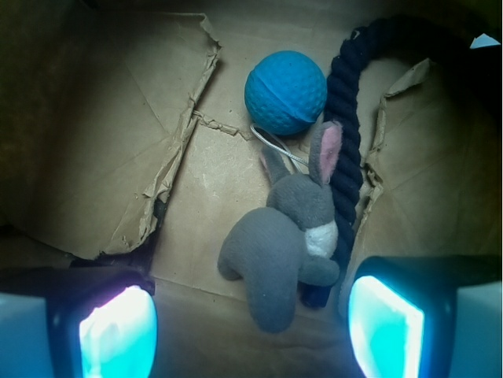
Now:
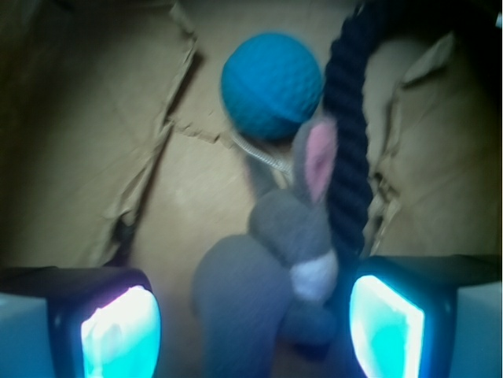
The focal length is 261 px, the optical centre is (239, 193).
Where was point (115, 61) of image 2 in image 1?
[145, 59]
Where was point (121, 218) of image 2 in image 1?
[158, 196]
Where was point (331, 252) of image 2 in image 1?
[334, 220]
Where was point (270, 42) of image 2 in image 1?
[290, 58]
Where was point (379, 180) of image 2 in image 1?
[367, 170]
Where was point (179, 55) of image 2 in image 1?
[204, 60]
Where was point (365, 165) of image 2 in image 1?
[358, 157]
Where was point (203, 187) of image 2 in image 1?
[225, 172]
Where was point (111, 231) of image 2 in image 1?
[152, 206]
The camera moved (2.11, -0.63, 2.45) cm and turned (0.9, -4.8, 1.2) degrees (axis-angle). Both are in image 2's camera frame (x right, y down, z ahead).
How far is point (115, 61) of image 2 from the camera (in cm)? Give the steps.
Match in image 1: (145, 59)
Lens distortion: small
Corrected for the turn = (145, 59) rotated by (-0.9, 4.8, -1.2) degrees = (167, 69)
Disparity in x = 167 − 115 = 52 px
Pixels from centre = 167 − 239 = -72 px
Depth = (focal length × move right − pixels from centre × move ahead) / disparity = (261 × 2.11 − (-72) × 2.45) / 52 = (550.71 − (-176.4)) / 52 = 727.11 / 52 = 14.0 cm
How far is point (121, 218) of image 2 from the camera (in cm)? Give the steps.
Match in image 1: (158, 196)
Lens distortion: small
Corrected for the turn = (158, 196) rotated by (-0.9, 4.8, -1.2) degrees = (182, 201)
Disparity in x = 182 − 121 = 61 px
Pixels from centre = 182 − 239 = -57 px
Depth = (focal length × move right − pixels from centre × move ahead) / disparity = (261 × 2.11 − (-57) × 2.45) / 61 = (550.71 − (-139.65)) / 61 = 690.36 / 61 = 11.3 cm
